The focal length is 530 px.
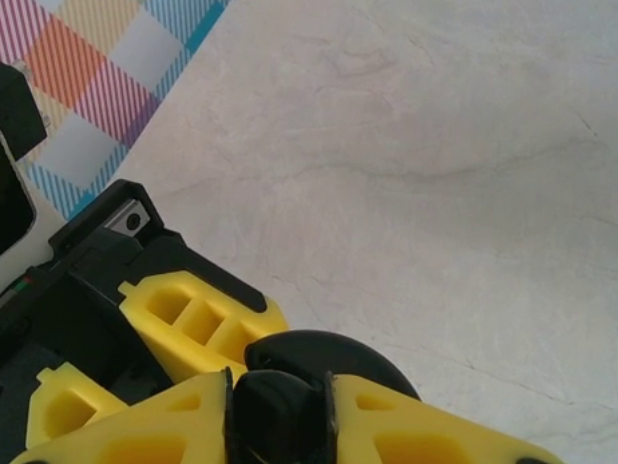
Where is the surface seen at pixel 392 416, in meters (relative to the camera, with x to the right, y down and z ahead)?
(0.012, 0.026, 0.076)

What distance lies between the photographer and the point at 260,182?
0.54m

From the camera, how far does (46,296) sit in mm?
139

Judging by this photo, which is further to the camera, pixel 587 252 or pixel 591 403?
pixel 587 252

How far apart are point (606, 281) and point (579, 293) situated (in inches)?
0.67

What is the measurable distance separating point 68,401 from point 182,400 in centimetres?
5.7

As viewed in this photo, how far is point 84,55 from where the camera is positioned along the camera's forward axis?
672mm

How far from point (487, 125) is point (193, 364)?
36.8 centimetres

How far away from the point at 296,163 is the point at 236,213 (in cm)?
8.2

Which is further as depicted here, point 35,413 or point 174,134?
point 174,134

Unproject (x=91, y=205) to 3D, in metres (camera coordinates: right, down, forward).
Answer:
(-0.071, -0.009, 0.166)

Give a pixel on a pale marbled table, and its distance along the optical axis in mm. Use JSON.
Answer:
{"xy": [452, 84], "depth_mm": 465}

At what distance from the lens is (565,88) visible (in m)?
0.41

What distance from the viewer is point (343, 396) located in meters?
0.08

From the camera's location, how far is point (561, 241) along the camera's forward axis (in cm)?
36.8

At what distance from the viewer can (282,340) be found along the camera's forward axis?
0.12 meters

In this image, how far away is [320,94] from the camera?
0.55 meters

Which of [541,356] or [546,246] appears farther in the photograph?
[546,246]
